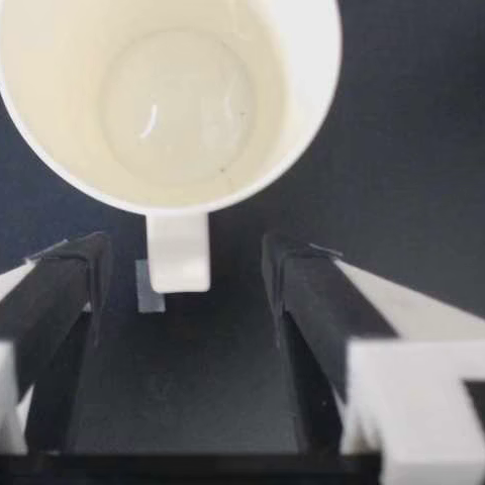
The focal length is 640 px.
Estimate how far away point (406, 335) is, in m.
0.070
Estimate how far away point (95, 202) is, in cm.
23.2
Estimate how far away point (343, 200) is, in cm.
23.0
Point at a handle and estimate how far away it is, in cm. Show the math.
Location: (180, 258)
Edge pixels: (148, 253), (209, 251)
Size in pixels = √((209 − 148)² + (253 − 251)²) = 61 px
True size ≈ 1.6 cm
Depth = focal length × true size / size in pixels = 640 × 1.6 / 61 = 16.8 cm
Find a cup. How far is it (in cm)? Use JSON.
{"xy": [164, 112], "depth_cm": 22.7}
